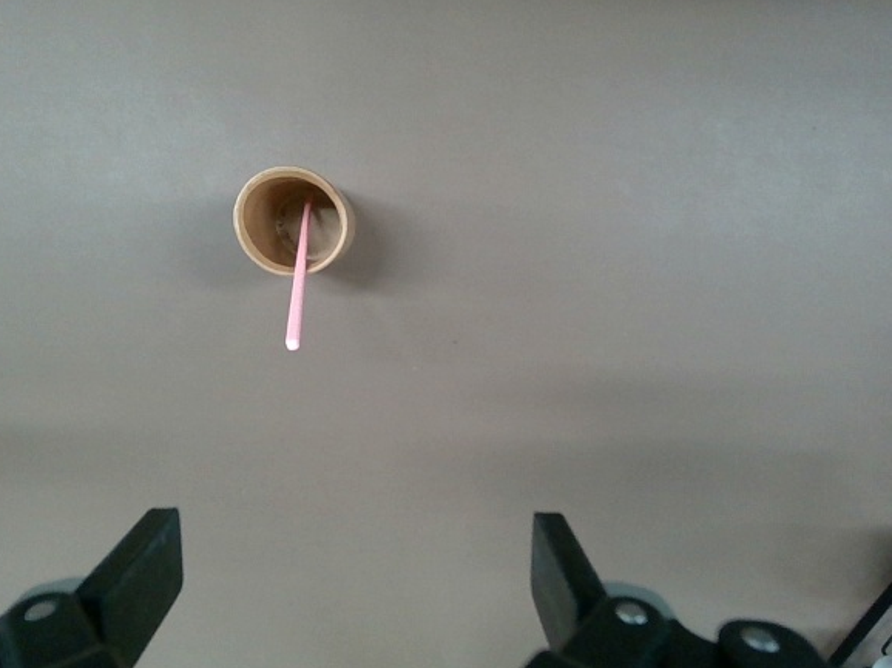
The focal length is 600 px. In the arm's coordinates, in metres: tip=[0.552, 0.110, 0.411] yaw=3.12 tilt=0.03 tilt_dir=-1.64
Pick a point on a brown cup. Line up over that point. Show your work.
Brown cup: at (269, 205)
Going straight down, the gripper lands at: (386, 334)
Gap right in the image ≈ -0.093 m
Gap up in the image ≈ 0.116 m
Image right, in the arm's axes = (cos(yaw), sin(yaw)) = (cos(3.12), sin(3.12)) = (-1.000, 0.022)
Image up, in the arm's axes = (-sin(yaw), cos(yaw)) = (-0.022, -1.000)
Move = gap right × image right + gap up × image up = -0.093 × (-1.000, 0.022) + 0.116 × (-0.022, -1.000) = (0.090, -0.118) m
New position = tip + move = (0.552, 0.110) + (0.090, -0.118) = (0.642, -0.008) m
Length of the move = √(0.090² + (-0.118)²) = 0.148 m
Lined up to begin with (within 0.02 m)? 0.148 ≥ 0.02, so no
